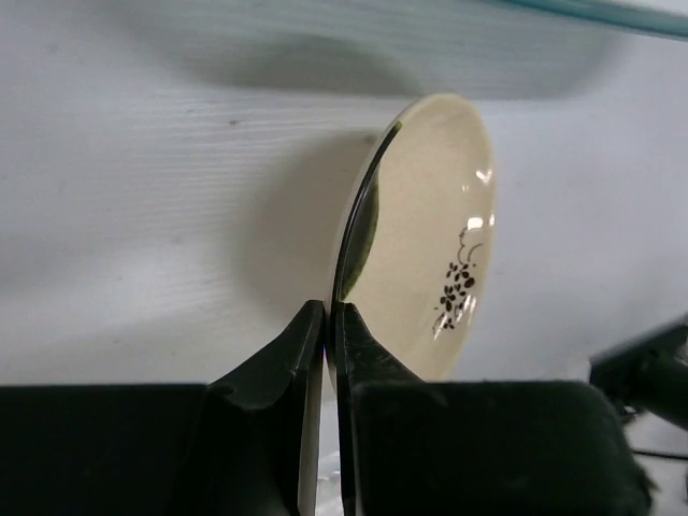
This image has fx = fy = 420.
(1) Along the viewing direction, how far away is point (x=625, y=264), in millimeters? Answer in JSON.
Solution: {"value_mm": 388}
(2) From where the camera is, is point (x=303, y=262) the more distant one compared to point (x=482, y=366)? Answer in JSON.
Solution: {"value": false}
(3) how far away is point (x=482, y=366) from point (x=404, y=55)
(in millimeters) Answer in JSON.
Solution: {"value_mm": 227}
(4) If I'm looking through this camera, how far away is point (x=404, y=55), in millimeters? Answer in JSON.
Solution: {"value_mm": 212}
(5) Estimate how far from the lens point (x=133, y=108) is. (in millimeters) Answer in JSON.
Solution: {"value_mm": 161}
